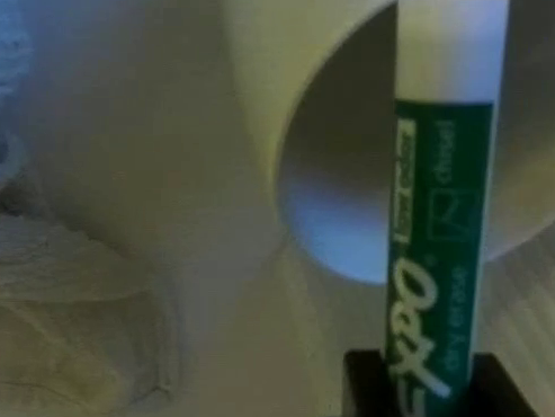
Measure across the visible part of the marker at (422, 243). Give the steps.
Real span ≈ 1.6 cm
Edges: (389, 242), (482, 246)
Span in pixels = √((482 - 389)² + (246 - 242)²) = 93 px
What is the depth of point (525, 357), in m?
0.226
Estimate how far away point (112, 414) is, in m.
0.390
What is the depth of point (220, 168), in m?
0.299
